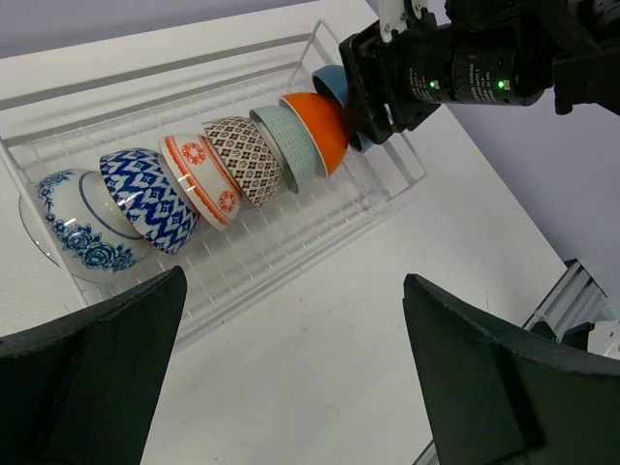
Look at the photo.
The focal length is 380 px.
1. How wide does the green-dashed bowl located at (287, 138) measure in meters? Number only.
0.046
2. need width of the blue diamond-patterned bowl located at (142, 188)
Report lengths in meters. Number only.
0.053
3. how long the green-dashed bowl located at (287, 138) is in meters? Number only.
0.093
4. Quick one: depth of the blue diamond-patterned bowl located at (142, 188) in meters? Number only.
0.329
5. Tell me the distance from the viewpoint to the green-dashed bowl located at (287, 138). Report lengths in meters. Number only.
0.409
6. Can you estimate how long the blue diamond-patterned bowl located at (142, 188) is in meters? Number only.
0.103
